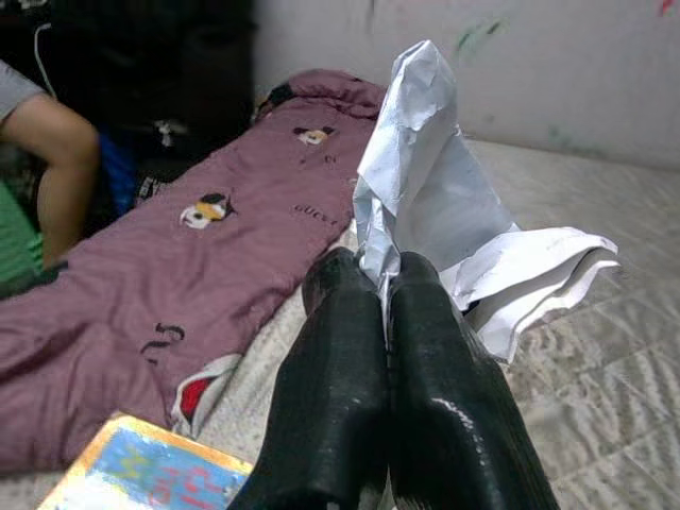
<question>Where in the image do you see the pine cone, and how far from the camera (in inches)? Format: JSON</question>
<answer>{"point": null, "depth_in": null}</answer>
